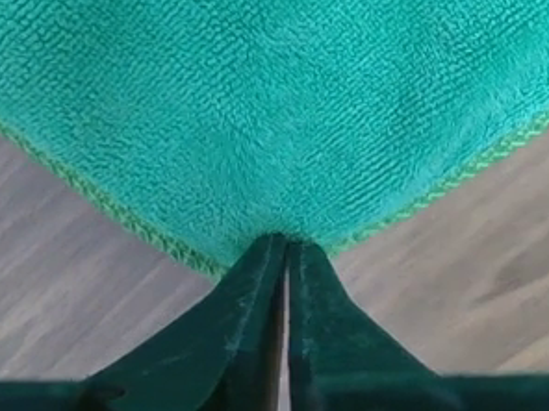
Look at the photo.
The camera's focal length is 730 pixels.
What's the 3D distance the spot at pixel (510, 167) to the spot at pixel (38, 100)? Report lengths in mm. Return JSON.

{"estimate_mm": 91}

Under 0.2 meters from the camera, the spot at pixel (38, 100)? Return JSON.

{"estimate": true}

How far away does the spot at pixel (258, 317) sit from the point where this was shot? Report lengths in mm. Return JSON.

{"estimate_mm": 103}

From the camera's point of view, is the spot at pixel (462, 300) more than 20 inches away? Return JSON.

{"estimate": false}

